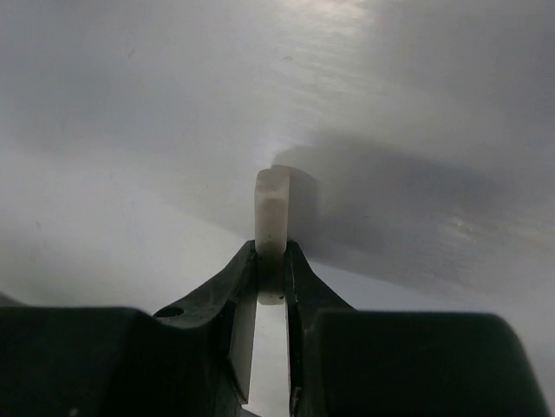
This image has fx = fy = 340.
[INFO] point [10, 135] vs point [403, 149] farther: Point [10, 135].
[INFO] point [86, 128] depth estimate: 156 mm.
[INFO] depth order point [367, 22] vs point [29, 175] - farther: Point [29, 175].
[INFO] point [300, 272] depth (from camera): 106 mm.
